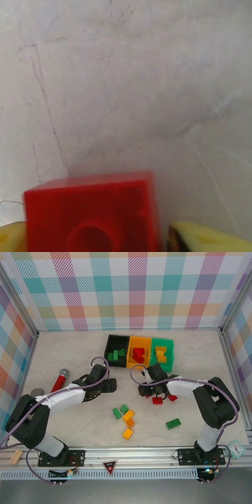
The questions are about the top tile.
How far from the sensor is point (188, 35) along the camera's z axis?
3.84 inches

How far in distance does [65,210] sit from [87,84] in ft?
0.138

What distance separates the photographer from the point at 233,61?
9.6 centimetres

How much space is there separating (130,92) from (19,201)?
0.051 m

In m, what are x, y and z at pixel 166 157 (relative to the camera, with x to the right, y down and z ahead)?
(0.012, 0.009, 0.099)

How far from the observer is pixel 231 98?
0.315 feet

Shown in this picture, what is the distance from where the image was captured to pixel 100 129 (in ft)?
0.335

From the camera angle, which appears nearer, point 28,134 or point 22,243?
point 22,243

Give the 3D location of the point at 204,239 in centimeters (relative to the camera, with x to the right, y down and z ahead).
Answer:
(1.9, 2.7, 8.0)

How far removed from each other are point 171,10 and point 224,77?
2.5 centimetres

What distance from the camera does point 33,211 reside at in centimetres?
7.8

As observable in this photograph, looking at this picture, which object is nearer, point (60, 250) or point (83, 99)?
point (60, 250)

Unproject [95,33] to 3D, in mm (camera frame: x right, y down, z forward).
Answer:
(-10, -29, 102)

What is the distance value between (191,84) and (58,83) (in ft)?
0.136

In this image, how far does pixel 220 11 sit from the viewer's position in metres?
0.096

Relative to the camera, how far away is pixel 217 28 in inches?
3.79

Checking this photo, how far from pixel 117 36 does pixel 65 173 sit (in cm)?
4.6

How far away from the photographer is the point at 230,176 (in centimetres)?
9.6

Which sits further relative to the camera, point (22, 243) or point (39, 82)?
point (39, 82)

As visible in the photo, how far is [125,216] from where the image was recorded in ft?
0.254
